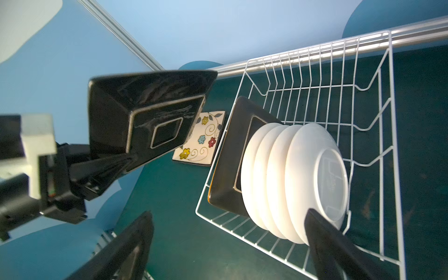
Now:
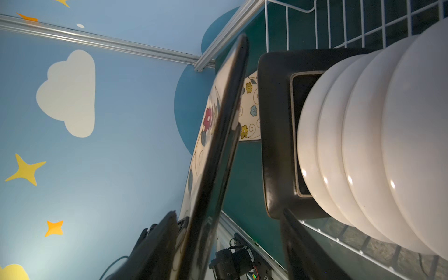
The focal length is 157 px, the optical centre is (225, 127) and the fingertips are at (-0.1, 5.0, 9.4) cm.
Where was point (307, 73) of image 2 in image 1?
[260, 119]
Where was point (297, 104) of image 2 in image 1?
[251, 131]
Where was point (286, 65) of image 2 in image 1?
[251, 108]
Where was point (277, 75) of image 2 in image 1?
[246, 110]
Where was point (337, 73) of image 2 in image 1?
[272, 127]
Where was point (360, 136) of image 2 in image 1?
[276, 161]
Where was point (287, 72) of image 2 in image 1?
[251, 112]
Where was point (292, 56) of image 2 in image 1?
[255, 106]
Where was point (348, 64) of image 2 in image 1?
[277, 126]
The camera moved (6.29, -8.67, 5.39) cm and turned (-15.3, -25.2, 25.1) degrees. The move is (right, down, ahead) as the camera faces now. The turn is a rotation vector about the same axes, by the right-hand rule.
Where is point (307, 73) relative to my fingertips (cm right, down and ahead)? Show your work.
Match in image 1: (260, 119)
Lens distortion: small, but non-square pixels can throw off triangulation
Depth ≈ 18.9 cm
Right of the camera ≈ 9.9 cm
Down from the camera ≈ -6.1 cm
Offset = (right, down, depth) − fingertips = (9.9, -6.1, 18.9) − (-0.1, 5.0, 9.4) = (10.0, -11.1, 9.5) cm
Would the fingertips close on that exact spot? no
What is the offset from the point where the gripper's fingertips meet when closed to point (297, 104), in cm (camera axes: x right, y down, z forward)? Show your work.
Match in image 1: (251, 131)
Lens distortion: small
Corrected for the turn = (251, 131) rotated by (15.3, 25.2, -25.1) degrees = (323, 53)
Parallax in y = 53 − 104 = -51 px
Pixels from centre = 53 − 127 = -74 px
Depth = (focal length × move down − pixels from centre × move ahead) / parallax = (157 × (-8.67) − (-74) × 5.39) / (-51) = (-1361.19 − (-398.86)) / (-51) = -962.33 / (-51) = 18.9 cm
Right of the camera ≈ 8.7 cm
Down from the camera ≈ -2.6 cm
Offset = (right, down, depth) − fingertips = (8.7, -2.6, 18.9) − (-0.1, 5.0, 9.4) = (8.8, -7.6, 9.5) cm
Would the fingertips close on that exact spot? no
